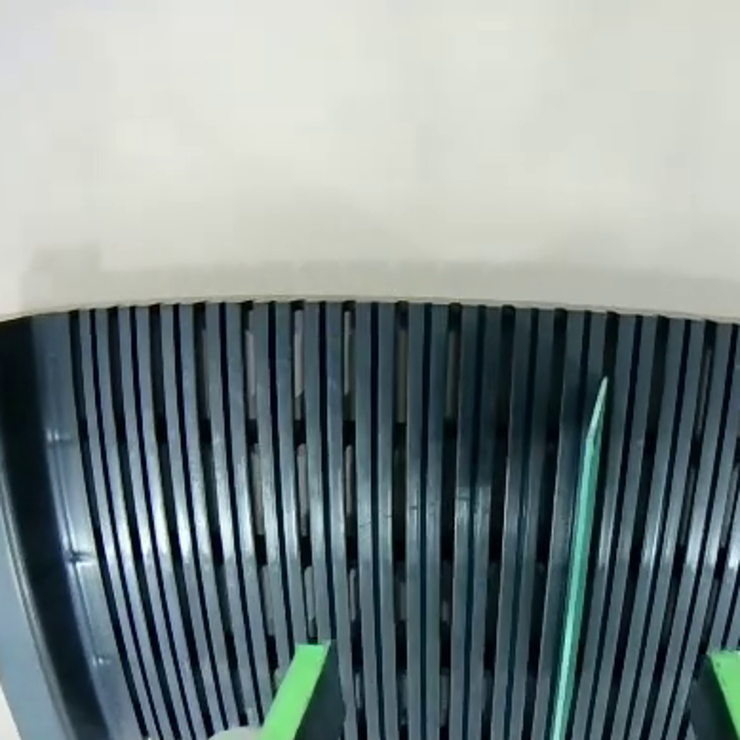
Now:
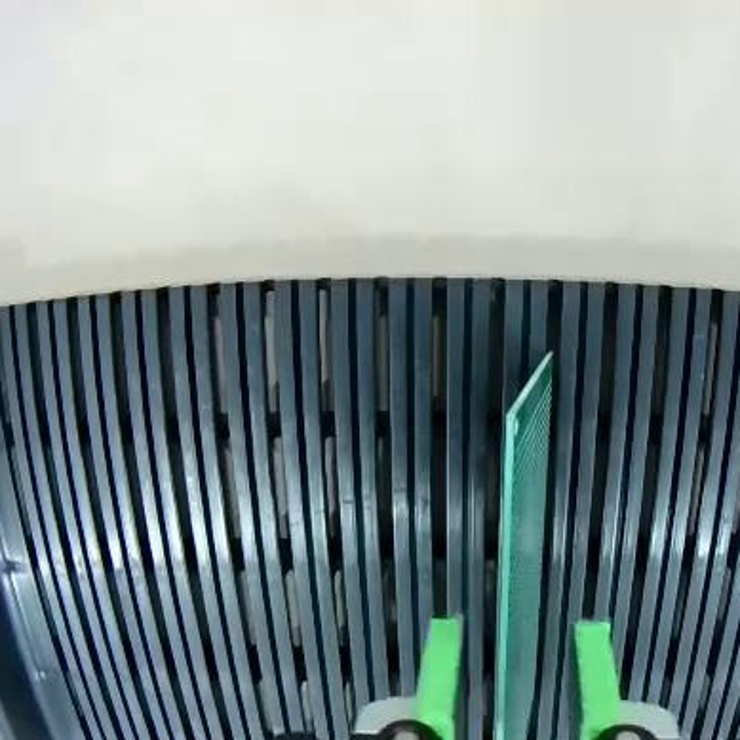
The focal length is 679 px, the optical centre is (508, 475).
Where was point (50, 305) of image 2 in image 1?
[132, 310]
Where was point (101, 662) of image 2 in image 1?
[162, 651]
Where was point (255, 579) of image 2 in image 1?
[322, 576]
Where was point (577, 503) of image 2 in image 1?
[622, 514]
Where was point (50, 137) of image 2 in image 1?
[130, 148]
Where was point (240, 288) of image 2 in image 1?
[323, 306]
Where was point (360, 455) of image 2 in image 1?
[428, 464]
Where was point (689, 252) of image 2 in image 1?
[731, 288]
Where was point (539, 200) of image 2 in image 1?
[597, 236]
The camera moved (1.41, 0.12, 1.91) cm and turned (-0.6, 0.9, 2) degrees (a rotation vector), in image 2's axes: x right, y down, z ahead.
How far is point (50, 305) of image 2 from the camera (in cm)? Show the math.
In image 1: (132, 310)
Lens distortion: too large to triangulate
Estimated depth ≈ 16.9 cm
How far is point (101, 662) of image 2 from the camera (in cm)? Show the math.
In image 1: (162, 651)
Lens distortion: too large to triangulate
Estimated depth ≈ 20.7 cm
